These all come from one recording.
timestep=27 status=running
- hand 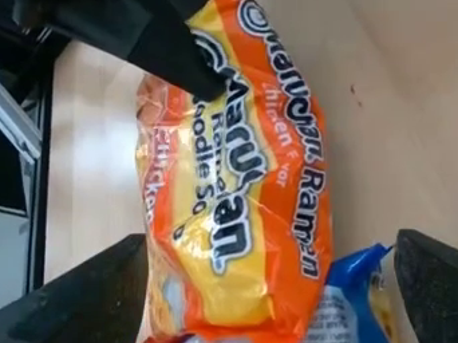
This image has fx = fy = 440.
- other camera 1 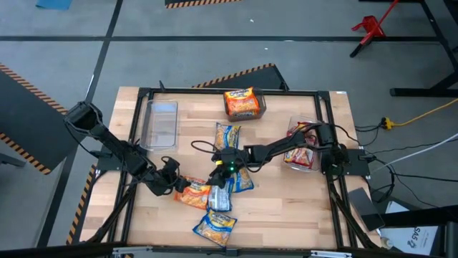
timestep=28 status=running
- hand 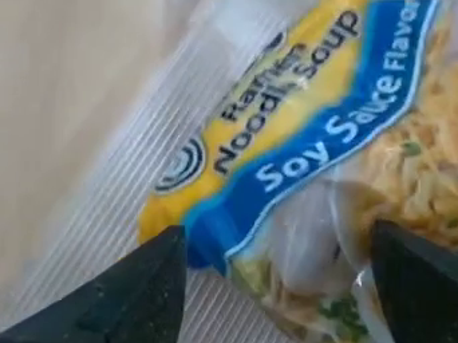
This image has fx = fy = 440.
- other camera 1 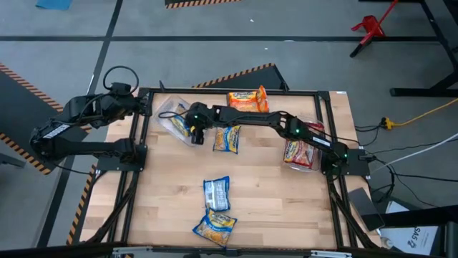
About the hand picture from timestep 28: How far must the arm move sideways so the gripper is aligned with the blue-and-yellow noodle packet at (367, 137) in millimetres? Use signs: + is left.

-23

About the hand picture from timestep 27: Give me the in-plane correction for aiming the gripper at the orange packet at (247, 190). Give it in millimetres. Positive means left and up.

(6, 4)

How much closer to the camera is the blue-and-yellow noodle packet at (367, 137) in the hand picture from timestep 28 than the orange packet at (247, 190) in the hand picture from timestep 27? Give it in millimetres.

28

